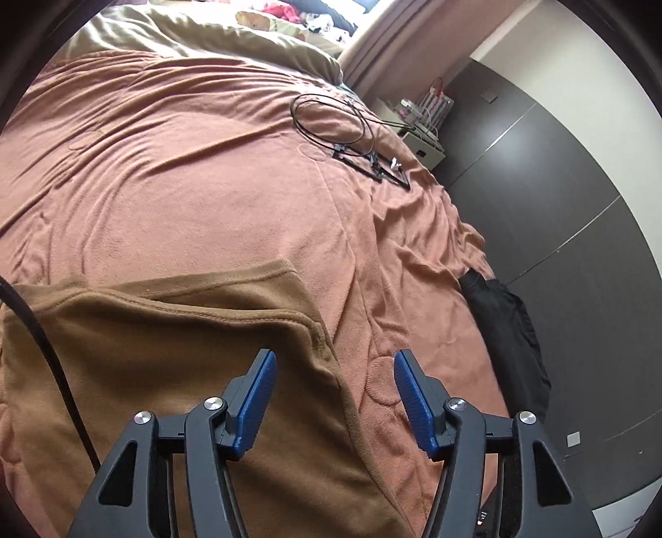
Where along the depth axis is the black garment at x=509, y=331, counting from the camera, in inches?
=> 16.1
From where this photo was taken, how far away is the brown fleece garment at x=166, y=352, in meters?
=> 0.127
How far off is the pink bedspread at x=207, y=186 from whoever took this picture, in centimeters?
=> 24.7
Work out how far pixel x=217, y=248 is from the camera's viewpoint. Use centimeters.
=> 21.5
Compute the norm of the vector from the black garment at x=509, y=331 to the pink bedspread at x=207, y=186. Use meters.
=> 0.556
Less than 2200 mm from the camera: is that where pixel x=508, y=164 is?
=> Yes.
